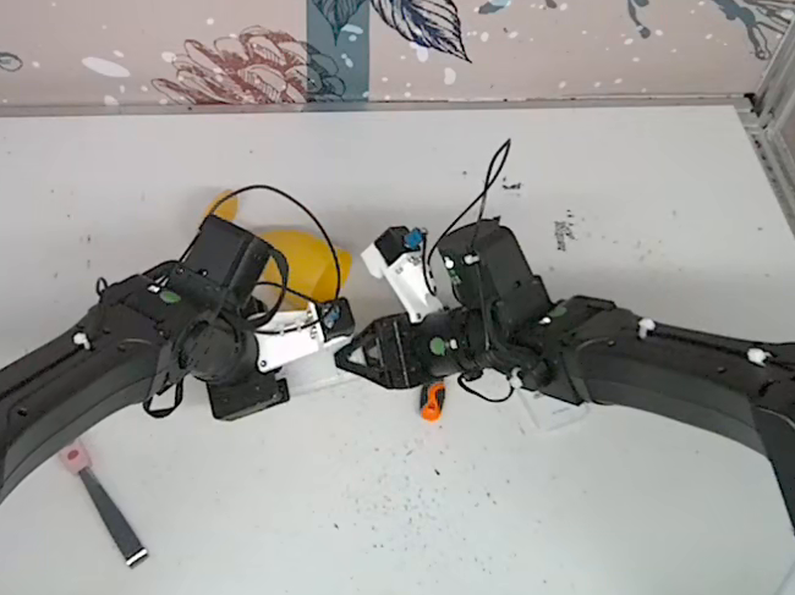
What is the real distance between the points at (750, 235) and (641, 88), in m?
0.270
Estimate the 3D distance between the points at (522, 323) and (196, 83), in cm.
66.8
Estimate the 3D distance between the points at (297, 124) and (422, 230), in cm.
45.9
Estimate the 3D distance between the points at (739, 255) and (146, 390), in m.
0.787
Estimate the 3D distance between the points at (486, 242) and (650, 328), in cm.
15.1
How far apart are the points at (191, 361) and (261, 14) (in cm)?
62.8
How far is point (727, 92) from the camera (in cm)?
128.4
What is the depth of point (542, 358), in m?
0.684
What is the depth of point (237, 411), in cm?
78.9
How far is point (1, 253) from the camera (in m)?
1.079
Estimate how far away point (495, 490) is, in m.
0.893
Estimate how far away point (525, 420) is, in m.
0.938
